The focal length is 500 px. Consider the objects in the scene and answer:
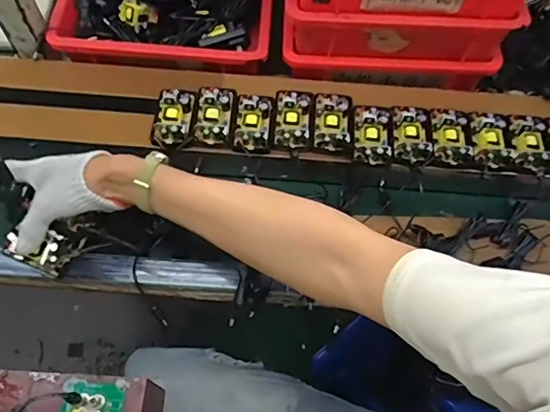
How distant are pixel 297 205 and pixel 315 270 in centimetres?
6.0

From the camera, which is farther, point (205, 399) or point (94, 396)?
point (205, 399)

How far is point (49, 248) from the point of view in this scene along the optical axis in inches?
20.19

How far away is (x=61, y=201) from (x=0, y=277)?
14.8cm

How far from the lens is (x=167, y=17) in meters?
0.681

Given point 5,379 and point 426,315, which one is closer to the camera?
point 426,315

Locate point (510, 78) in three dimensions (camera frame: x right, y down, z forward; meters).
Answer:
(0.332, -0.180, 0.700)

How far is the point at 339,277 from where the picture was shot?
423mm

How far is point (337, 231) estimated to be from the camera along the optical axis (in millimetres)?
425

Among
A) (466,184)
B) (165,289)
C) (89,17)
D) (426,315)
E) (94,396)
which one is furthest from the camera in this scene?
(89,17)

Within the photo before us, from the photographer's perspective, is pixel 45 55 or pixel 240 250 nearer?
pixel 240 250

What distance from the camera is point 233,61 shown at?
0.644 meters

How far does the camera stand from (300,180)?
0.648 metres

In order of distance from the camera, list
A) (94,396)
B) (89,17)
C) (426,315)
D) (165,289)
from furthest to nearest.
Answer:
(89,17)
(165,289)
(94,396)
(426,315)

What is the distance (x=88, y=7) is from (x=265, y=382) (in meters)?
0.599

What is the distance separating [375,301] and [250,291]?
0.195m

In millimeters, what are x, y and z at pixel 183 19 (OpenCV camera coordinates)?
(-126, -257, 684)

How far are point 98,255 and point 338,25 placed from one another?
38.9cm

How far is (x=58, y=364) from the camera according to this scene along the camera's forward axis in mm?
1236

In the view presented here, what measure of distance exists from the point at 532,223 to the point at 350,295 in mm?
326

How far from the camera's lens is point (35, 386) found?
0.515m

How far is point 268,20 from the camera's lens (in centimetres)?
66.2

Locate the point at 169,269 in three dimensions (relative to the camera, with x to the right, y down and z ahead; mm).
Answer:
(-123, 74, 579)
